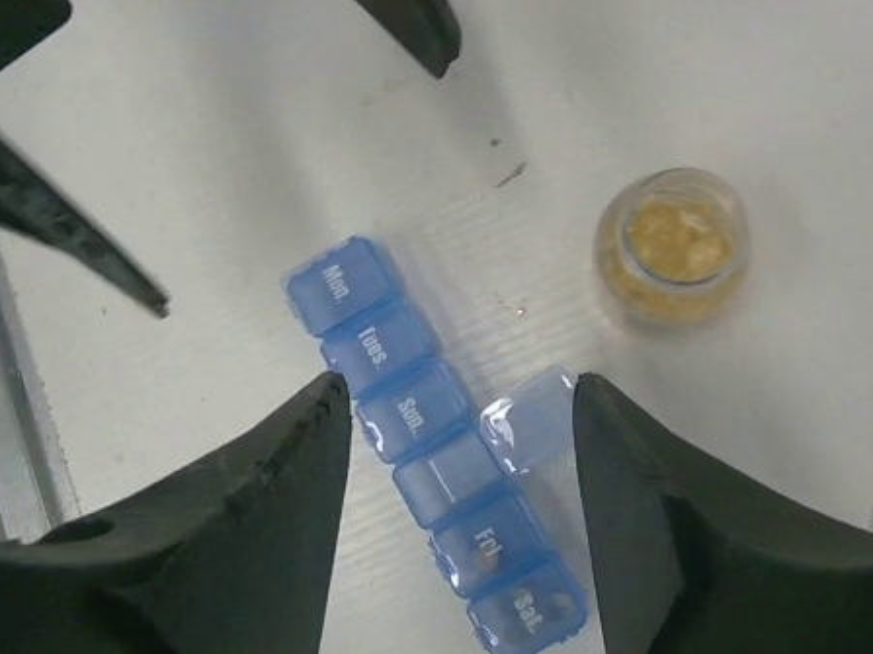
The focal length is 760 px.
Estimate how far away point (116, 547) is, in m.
0.065
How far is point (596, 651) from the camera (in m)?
0.290
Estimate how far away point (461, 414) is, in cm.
29.1
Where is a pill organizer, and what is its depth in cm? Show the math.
Pixel: (456, 459)
Opposite edges: (372, 241), (585, 619)
Apparent size = √((585 - 372)² + (619 - 241)²) = 434 px
Actual size ≈ 16.3 cm
Depth = focal length × actual size / apparent size = 760 × 16.3 / 434 = 28.5 cm
